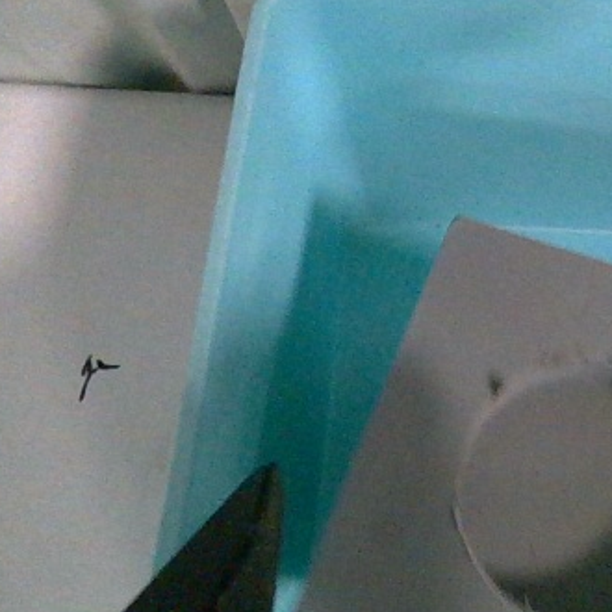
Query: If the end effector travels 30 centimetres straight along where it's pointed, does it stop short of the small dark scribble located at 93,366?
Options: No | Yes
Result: No
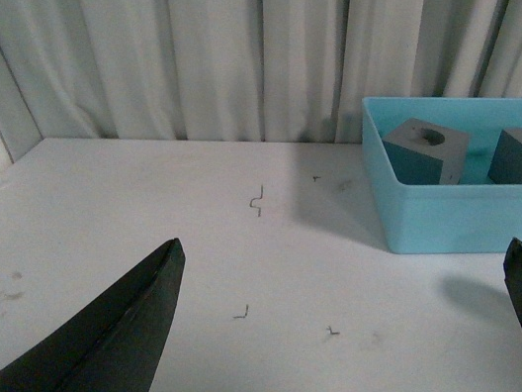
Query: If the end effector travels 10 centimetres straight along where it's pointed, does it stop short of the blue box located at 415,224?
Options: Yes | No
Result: Yes
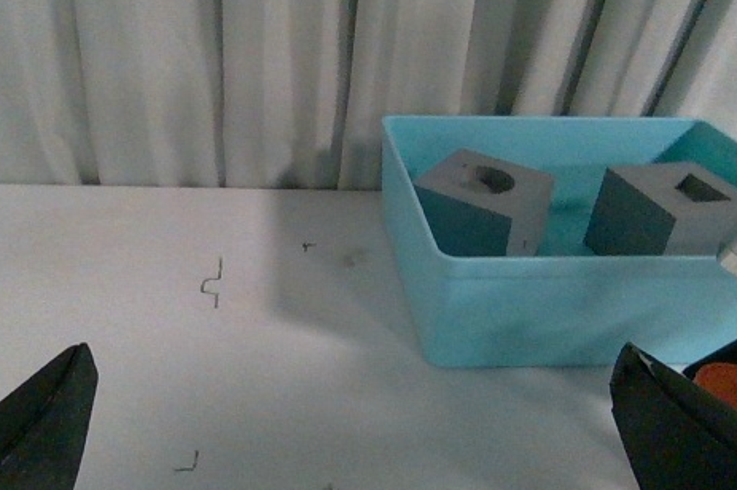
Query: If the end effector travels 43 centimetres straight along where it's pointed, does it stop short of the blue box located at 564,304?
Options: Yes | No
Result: No
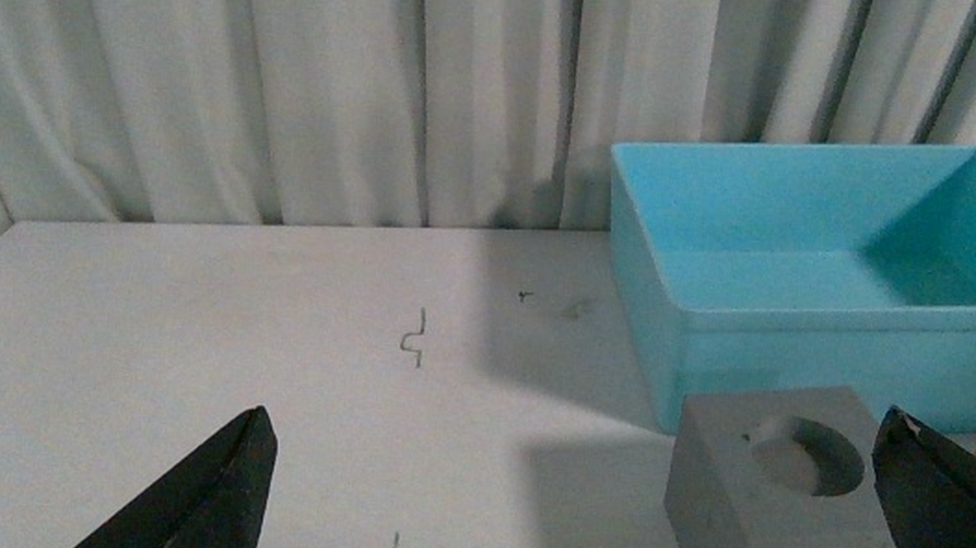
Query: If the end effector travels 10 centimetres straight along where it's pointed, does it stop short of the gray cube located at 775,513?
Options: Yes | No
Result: Yes
